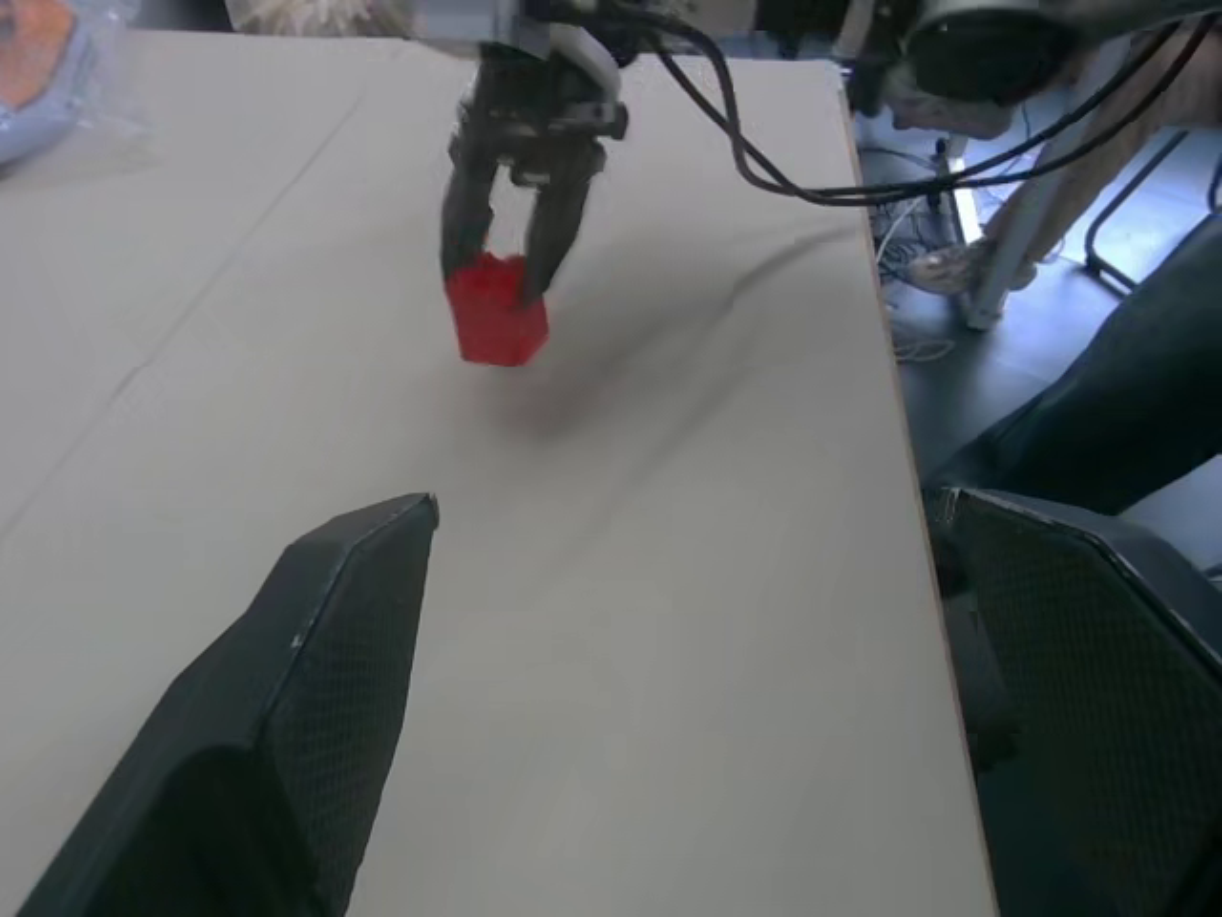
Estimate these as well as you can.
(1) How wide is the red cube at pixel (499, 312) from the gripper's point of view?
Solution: About 1.6 in.
